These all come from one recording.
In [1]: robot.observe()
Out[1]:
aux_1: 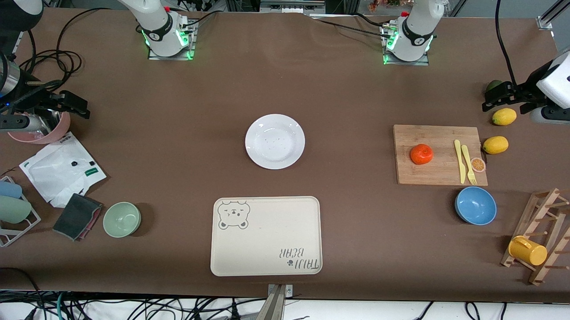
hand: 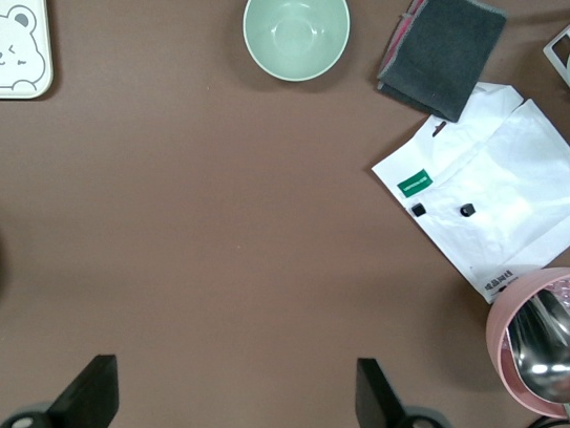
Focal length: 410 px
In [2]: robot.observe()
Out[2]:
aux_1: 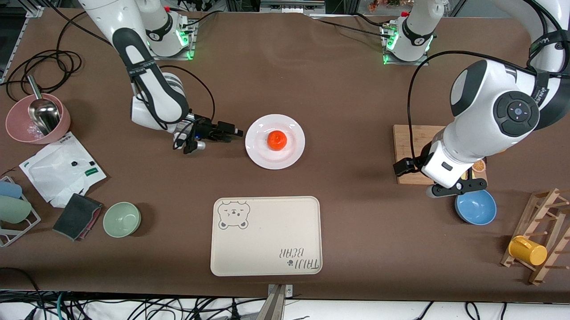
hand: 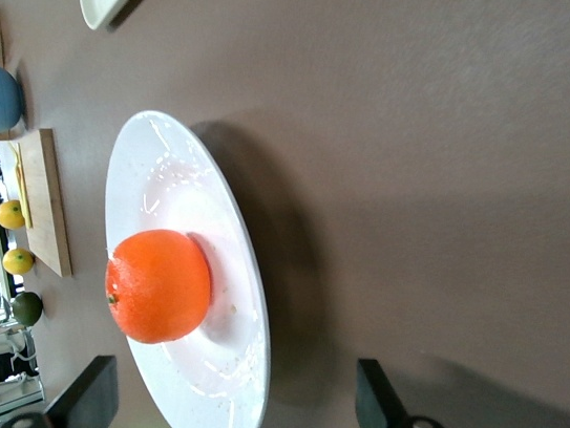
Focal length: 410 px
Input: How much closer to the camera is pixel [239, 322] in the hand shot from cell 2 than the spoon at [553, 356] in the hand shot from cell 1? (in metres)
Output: 0.296m.
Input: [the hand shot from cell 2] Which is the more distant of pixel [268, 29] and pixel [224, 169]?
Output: Pixel [224, 169].
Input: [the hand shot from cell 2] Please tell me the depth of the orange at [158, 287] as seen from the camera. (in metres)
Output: 0.234m.
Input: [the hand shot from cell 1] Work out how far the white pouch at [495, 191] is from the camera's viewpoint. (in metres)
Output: 0.549m.
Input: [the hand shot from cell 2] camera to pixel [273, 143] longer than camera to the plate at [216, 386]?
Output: Nope.
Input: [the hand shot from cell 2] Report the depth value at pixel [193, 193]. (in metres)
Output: 0.253m.
